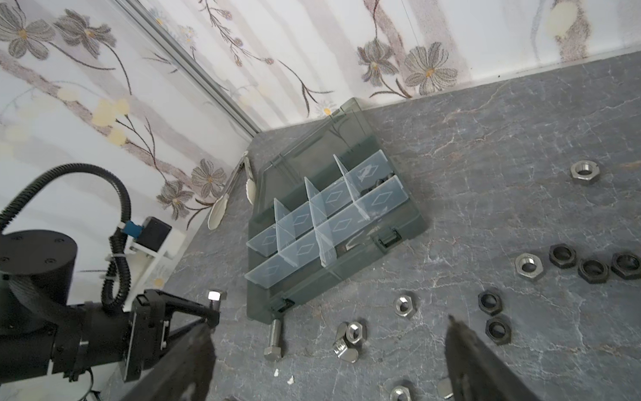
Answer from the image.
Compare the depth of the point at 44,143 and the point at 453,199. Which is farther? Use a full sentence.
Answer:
Depth comparison of the point at 44,143 and the point at 453,199: the farther is the point at 44,143.
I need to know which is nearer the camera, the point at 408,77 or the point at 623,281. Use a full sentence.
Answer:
Looking at the point at 408,77 and the point at 623,281, the camera sits closer to the point at 623,281.
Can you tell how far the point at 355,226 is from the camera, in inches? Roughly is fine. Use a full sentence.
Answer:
Looking through the camera, the point at 355,226 is about 18 in away.
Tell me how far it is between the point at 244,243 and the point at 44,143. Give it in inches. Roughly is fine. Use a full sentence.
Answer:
The real-world distance between the point at 244,243 and the point at 44,143 is approximately 18 in.
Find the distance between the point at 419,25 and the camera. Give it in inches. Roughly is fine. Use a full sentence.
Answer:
The point at 419,25 sits 19 in from the camera.
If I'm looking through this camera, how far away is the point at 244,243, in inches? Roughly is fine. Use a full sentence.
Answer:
From where the picture was taken, the point at 244,243 is about 26 in away.
